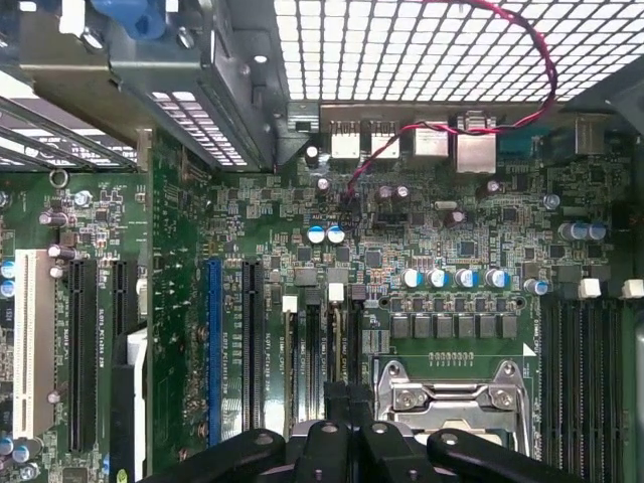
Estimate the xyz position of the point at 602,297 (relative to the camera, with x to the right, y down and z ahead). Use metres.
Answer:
(0.130, 0.023, 0.182)

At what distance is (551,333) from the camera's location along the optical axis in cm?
19.1

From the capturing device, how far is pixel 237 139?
5.58 inches

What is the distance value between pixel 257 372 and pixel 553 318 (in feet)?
0.48

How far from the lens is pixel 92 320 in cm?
19.1

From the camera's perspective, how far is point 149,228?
0.12m

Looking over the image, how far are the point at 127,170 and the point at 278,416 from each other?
13.9 cm

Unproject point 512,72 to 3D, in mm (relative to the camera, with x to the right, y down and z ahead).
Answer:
(65, -59, 133)

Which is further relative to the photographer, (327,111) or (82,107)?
(327,111)

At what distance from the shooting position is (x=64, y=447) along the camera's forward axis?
0.629 ft

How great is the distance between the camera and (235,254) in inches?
7.63

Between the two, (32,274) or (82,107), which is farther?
(32,274)

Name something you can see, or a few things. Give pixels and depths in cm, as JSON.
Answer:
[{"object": "white end latches", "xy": [334, 292], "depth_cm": 17.5}, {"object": "processor socket", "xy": [458, 397], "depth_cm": 18.8}, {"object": "motherboard", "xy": [253, 201], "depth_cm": 19.5}]

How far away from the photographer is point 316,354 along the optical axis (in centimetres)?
19.1

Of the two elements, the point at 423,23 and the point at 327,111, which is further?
the point at 327,111

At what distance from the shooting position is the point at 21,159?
0.17 m

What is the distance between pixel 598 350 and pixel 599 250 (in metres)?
0.05

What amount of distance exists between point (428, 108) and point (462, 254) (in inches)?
2.85
